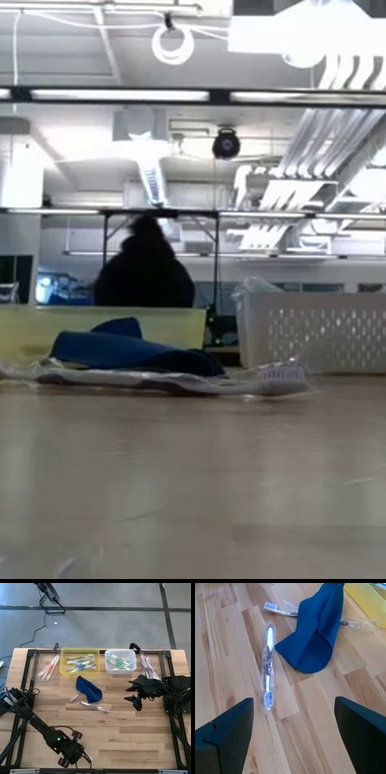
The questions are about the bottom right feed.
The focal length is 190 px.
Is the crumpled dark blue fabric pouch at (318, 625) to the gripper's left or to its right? Right
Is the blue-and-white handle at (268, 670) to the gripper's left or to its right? Left
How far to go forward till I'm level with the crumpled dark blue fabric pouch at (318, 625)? 10.2 inches
